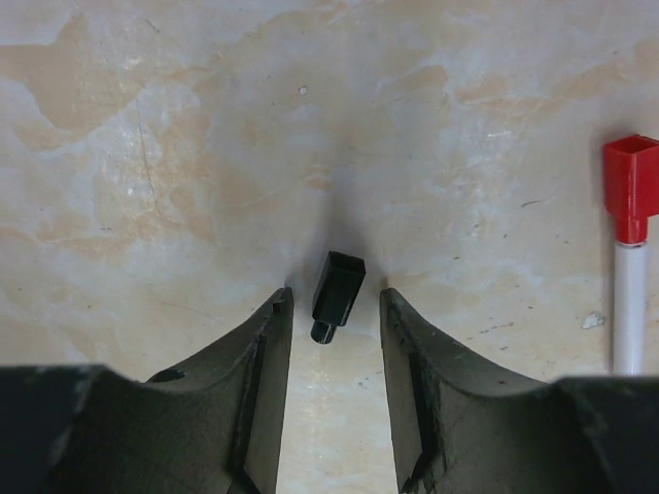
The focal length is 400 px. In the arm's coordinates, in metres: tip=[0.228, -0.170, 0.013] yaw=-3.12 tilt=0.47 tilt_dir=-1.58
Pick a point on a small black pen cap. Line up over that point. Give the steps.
Small black pen cap: at (339, 287)
Spot straight below the gripper: (337, 299)
Error right in the image: about 0.001 m
Error up in the image: about 0.007 m
Image right, in the arm's axes = (cos(yaw), sin(yaw)) = (cos(-3.12), sin(-3.12)) = (-1.000, -0.022)
Image up, in the arm's axes = (-sin(yaw), cos(yaw)) = (0.022, -1.000)
Move = error right * image right + error up * image up = 0.001 * (-1.000, -0.022) + 0.007 * (0.022, -1.000) = (-0.001, -0.007) m
Goal = tip + move = (0.228, -0.170) + (-0.001, -0.007) = (0.227, -0.177) m
Length of the move = sqrt((-0.001)^2 + (-0.007)^2) = 0.007 m
Already lined up (within 0.02 m)? 0.007 < 0.02, so yes
